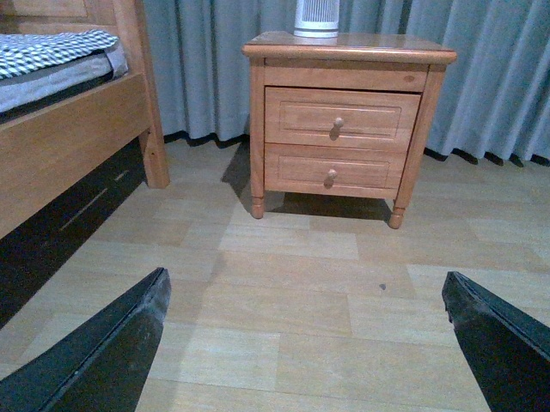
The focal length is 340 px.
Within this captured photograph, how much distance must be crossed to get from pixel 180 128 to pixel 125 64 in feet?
1.337

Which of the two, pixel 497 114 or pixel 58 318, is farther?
pixel 497 114

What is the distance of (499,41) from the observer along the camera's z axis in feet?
3.657

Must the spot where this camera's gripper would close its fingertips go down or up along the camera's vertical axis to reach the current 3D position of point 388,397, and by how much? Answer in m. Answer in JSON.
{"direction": "down", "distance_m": 0.291}

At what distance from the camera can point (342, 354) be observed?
638 millimetres

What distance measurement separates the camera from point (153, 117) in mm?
1015

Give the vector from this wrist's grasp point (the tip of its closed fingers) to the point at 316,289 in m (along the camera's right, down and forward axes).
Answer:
(0.087, 0.159, 0.684)

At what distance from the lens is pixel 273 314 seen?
0.719m

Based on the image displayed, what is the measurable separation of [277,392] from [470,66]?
114.7cm

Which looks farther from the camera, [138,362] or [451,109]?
[451,109]

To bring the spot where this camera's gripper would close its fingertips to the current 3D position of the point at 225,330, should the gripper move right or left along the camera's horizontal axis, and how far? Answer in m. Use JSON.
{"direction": "left", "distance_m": 0.106}

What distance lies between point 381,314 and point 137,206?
2.612ft

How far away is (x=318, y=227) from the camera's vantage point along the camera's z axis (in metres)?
1.001

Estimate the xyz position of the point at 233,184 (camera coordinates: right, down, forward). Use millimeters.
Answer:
(-147, -96, 1226)

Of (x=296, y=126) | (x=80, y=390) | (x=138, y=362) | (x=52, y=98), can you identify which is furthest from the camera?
(x=296, y=126)

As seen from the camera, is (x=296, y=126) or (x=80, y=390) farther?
(x=296, y=126)

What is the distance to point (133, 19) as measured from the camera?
0.850 meters

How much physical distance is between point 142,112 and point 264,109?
0.354m

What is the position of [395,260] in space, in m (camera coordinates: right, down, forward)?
(0.311, 0.128, 0.880)

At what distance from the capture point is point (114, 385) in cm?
7.4

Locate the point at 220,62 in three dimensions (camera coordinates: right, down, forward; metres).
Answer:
(-0.178, -0.489, 1.122)

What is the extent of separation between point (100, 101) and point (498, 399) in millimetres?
858

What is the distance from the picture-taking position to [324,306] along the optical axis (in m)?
0.740

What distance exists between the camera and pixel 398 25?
1029mm

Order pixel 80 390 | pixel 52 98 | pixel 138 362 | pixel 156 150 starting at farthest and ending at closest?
pixel 156 150 → pixel 52 98 → pixel 138 362 → pixel 80 390

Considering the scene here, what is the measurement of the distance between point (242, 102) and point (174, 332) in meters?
0.841

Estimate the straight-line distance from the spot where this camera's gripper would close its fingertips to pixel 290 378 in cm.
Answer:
56.5
